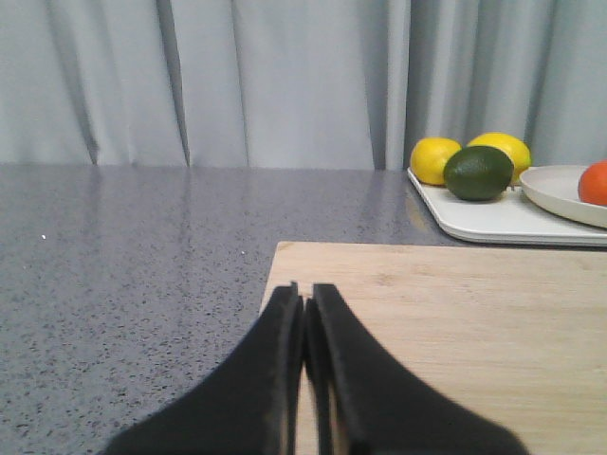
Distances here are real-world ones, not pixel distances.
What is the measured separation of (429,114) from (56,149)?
0.556m

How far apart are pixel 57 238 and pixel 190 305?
192mm

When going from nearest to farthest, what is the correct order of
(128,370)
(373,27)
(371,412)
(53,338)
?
(371,412), (128,370), (53,338), (373,27)

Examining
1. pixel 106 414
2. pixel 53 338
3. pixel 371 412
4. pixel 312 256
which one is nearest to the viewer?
pixel 371 412

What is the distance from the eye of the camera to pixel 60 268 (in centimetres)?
37.4

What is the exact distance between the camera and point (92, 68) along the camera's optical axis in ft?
2.159

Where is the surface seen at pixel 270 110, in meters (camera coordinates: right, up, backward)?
(-0.049, 0.141, -0.682)

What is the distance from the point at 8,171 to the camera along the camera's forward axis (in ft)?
2.174

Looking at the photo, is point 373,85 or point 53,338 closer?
point 53,338

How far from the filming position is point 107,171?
0.670 m

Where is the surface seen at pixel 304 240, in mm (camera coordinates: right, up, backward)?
(1, -32, -436)

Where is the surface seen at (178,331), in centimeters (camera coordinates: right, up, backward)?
(-7.8, -7.8, -29.1)

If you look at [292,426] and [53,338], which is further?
[53,338]

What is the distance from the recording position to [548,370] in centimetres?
24.2

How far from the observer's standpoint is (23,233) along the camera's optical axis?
17.45 inches

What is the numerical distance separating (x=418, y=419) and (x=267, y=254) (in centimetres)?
34.5

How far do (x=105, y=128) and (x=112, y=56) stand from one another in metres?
0.104

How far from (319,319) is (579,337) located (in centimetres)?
23.1

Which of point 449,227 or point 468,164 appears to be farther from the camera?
point 468,164

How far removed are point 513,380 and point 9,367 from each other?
0.268 m

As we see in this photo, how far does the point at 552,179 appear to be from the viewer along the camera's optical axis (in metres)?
0.591

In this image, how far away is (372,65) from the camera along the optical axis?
0.662 meters

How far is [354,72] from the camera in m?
0.655
